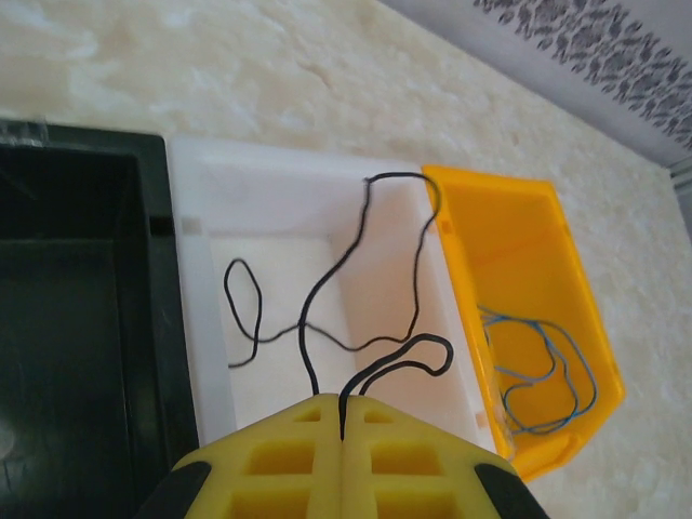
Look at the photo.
(1) I need to know: is the yellow bin seen at <492, 182> over 100 mm from the camera?
a: Yes
b: No
Solution: a
(2) How far from the spot at pixel <68, 224> is the yellow bin seen at <492, 182>?
a: 421 mm
b: 213 mm
Solution: b
(3) At what distance from the camera does the spot at pixel <589, 496> appear?
a: 322 mm
b: 2989 mm
c: 1422 mm
d: 677 mm
Solution: a
